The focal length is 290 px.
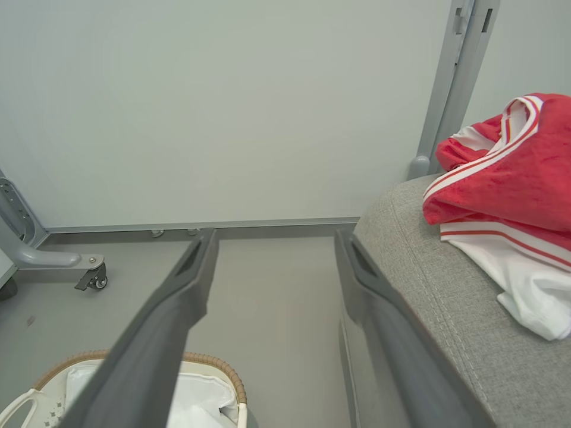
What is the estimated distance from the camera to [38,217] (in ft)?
2.339

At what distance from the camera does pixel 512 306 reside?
212 mm

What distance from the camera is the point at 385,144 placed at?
0.619 m

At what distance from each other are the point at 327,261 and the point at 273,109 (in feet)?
1.234

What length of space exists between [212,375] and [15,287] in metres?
0.639

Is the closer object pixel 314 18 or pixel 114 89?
pixel 314 18

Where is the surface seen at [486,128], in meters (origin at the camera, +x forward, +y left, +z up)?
(0.348, -0.233, 0.100)

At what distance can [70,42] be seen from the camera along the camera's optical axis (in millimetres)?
478

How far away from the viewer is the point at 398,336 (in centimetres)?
6.7

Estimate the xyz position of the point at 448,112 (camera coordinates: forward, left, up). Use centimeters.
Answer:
(58.3, -31.9, 19.8)

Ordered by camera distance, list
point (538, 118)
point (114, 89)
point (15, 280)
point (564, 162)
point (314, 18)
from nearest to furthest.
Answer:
point (564, 162) → point (538, 118) → point (314, 18) → point (114, 89) → point (15, 280)

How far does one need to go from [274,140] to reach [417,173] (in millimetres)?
316

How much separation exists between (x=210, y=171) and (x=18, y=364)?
55.4 centimetres

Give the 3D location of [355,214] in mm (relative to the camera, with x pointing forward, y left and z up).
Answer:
(728, -171, -3)

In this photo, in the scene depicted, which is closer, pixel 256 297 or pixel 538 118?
pixel 538 118

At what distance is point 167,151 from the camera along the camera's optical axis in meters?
0.615

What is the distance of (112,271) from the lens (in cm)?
71.4

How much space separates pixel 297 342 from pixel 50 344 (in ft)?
1.682

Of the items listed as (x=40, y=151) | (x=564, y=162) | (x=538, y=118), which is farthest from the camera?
(x=40, y=151)

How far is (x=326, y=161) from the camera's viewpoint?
25.19 inches

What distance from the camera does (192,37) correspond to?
1.597 feet

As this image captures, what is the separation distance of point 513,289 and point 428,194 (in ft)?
0.343

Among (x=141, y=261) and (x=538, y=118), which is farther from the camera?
(x=141, y=261)
